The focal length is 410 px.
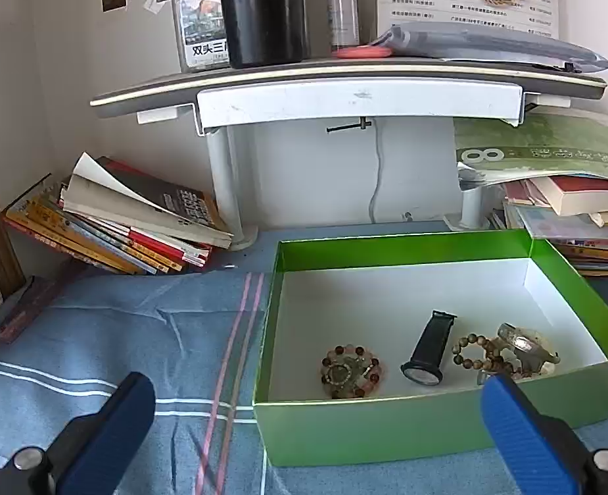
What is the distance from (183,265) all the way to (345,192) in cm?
26.9

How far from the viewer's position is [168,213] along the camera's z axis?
0.489 metres

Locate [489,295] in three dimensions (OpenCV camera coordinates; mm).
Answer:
(195, 50, 394)

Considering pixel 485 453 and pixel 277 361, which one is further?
pixel 277 361

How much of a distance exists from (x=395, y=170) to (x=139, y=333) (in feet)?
1.390

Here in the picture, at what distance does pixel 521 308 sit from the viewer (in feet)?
1.231

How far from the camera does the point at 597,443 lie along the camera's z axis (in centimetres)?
22.3

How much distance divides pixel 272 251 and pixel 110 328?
0.237m

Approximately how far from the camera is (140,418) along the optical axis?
0.317 feet

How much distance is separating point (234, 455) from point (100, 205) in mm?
314

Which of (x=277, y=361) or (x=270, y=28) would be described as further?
(x=277, y=361)

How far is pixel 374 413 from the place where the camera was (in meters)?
0.220

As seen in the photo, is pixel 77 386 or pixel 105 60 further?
pixel 105 60

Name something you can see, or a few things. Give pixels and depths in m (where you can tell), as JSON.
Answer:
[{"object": "black watch", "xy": [427, 348], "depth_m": 0.297}, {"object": "red-and-green bead bracelet", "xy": [350, 368]}, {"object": "white shelf", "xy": [348, 89], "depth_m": 0.270}, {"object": "brown bead bracelet", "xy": [480, 353]}, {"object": "silver bangle", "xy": [527, 344]}, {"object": "green box", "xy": [421, 432], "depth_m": 0.231}]

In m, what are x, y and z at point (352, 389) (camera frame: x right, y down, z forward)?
(0.039, 0.114, 0.310)

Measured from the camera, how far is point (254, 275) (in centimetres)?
47.0

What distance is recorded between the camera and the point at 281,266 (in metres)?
0.393

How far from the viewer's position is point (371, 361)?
1.098ft
